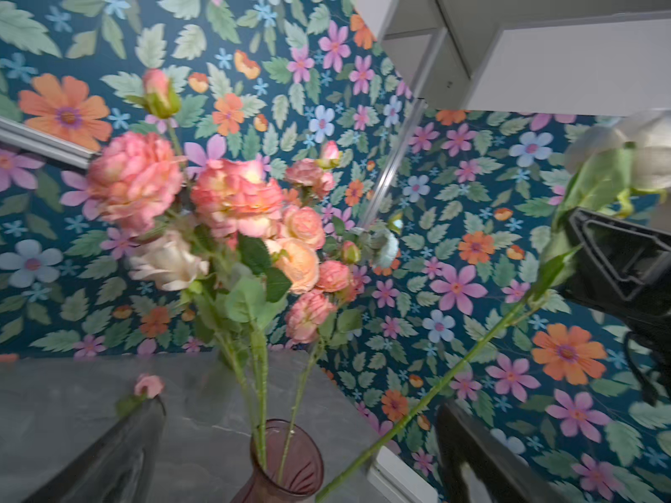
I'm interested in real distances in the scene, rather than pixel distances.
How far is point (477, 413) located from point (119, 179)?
930mm

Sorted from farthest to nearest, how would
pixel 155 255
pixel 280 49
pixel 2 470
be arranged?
pixel 280 49 → pixel 2 470 → pixel 155 255

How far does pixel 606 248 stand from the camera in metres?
0.267

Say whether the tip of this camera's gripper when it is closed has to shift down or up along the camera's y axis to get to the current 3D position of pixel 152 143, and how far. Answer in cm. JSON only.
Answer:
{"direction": "up", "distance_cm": 12.6}

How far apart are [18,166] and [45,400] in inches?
14.90

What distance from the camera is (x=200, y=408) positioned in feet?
1.876

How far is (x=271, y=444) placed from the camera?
0.369 m

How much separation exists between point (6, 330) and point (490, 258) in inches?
43.91

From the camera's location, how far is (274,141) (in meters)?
0.700

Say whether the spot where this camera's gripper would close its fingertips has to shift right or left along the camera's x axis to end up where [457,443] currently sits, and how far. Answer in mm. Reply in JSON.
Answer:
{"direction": "right", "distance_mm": 46}

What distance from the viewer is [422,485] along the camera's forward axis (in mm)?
690

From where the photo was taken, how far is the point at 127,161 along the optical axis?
0.588 ft

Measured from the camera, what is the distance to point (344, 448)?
725mm

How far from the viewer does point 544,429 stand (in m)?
0.717

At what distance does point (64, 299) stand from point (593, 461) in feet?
3.748

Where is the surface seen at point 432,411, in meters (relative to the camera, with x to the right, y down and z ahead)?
(0.277, 0.440, 0.860)

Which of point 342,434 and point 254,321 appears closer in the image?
point 254,321

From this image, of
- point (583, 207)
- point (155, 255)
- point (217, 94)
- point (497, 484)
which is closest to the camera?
point (497, 484)

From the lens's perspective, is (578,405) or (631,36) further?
(631,36)

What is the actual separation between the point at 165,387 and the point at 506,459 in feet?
2.341

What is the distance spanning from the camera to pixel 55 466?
365 millimetres

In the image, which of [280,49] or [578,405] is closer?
[280,49]

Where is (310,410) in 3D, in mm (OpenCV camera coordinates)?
(-75, 420, 786)

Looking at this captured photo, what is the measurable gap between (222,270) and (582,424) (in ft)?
2.759

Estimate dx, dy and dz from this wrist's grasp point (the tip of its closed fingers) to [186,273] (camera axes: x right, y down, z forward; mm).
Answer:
(-122, -33, 142)

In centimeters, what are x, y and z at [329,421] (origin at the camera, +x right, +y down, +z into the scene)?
(-2.3, 44.7, 79.0)

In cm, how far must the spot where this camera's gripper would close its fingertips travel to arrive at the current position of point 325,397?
87.4
